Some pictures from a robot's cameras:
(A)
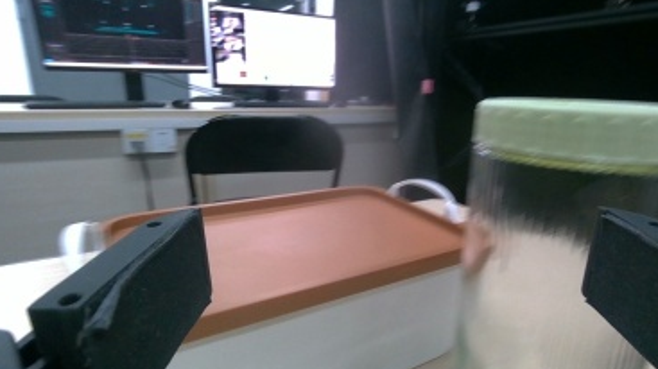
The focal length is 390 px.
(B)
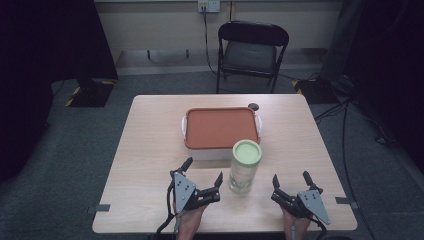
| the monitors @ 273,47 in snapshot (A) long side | 0.57 metres |
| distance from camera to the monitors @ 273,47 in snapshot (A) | 1.79 metres |
